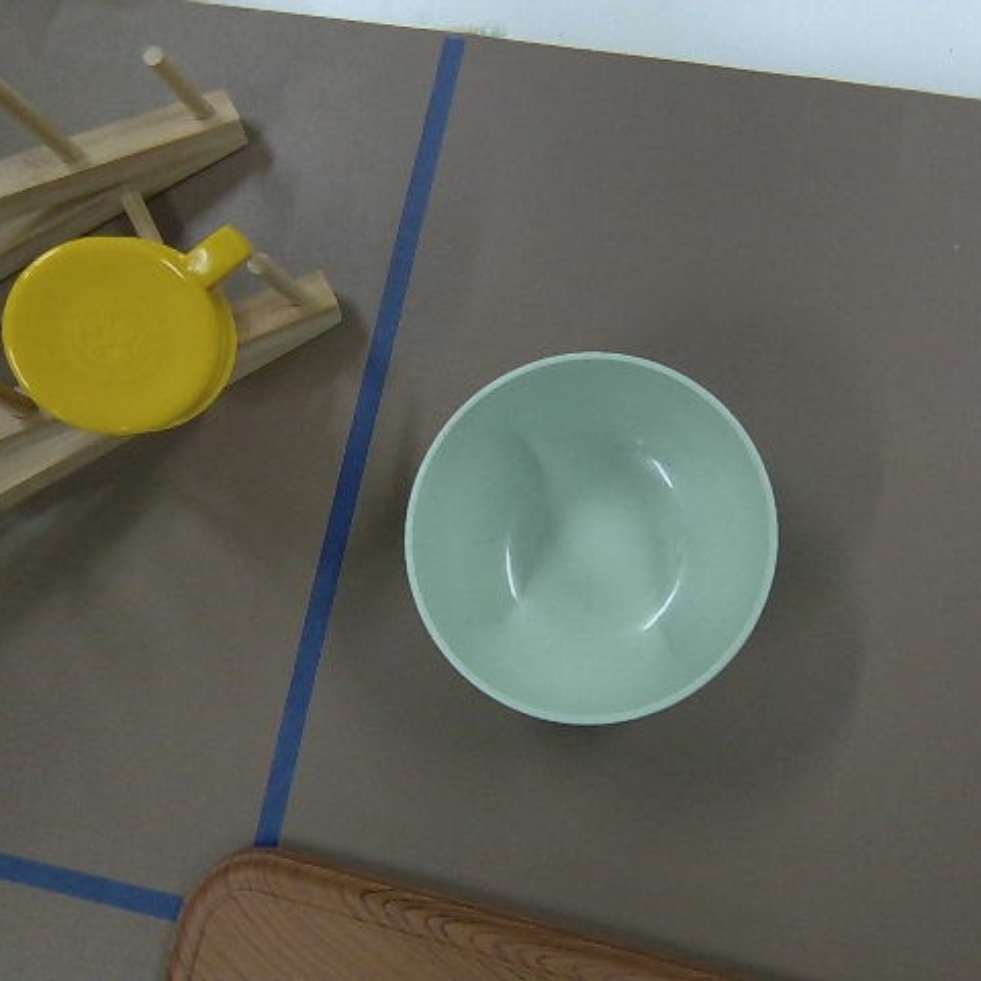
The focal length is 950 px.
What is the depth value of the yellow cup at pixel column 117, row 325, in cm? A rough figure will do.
About 32 cm.
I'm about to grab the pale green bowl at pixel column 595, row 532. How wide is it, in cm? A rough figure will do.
About 13 cm.
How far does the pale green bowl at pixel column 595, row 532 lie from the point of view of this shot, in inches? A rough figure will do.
About 15 in.
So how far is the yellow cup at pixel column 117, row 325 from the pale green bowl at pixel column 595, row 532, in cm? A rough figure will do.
About 19 cm.
